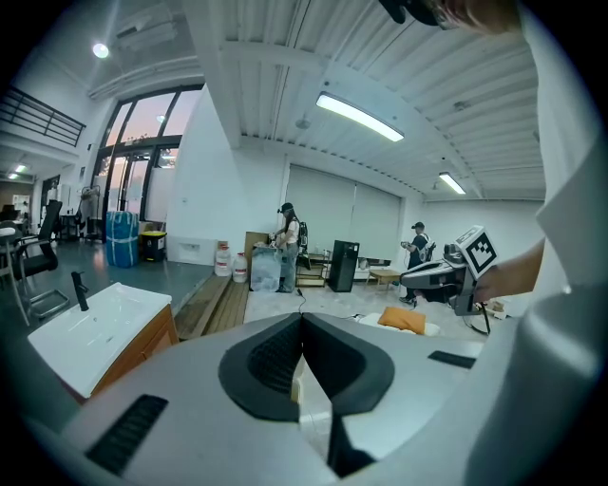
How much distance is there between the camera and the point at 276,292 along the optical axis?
2461mm

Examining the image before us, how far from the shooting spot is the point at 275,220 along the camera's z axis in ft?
9.34

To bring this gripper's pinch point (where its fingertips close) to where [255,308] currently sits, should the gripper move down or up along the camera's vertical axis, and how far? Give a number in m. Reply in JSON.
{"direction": "down", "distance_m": 0.844}

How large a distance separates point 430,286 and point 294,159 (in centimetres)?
319.5

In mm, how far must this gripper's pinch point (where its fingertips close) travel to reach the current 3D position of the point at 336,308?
2395

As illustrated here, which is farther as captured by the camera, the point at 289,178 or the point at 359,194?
the point at 359,194

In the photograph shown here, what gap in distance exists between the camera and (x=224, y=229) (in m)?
2.59

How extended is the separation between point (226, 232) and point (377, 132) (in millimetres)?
3211

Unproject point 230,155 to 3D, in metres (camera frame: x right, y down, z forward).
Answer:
(-1.432, -1.794, 2.433)

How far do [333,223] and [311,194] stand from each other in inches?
34.44

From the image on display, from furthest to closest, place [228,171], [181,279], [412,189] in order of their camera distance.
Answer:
[412,189] > [228,171] > [181,279]

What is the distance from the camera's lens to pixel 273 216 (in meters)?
2.82

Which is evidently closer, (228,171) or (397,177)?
(228,171)

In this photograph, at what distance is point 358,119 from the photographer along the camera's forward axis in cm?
129.0

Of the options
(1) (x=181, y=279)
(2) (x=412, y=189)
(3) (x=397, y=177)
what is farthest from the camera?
(2) (x=412, y=189)

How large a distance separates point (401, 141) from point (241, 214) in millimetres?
3206

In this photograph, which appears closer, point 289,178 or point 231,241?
point 231,241

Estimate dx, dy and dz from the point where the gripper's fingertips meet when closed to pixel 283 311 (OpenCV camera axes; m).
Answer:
(-0.268, 0.898, 1.800)

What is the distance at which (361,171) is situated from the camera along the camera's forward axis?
10.519 feet

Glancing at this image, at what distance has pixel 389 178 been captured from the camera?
11.362 ft

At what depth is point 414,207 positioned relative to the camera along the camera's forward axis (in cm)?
392.3

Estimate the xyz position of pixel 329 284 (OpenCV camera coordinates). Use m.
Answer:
(0.613, 0.902, 3.156)

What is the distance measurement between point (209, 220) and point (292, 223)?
5.364ft

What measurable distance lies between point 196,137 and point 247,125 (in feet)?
4.04

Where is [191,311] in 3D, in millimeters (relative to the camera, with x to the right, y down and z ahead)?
(-1154, 705, 1203)

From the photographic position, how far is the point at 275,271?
241.6 cm

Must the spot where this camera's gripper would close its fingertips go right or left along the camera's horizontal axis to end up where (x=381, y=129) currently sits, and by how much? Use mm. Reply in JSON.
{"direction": "right", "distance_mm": 974}
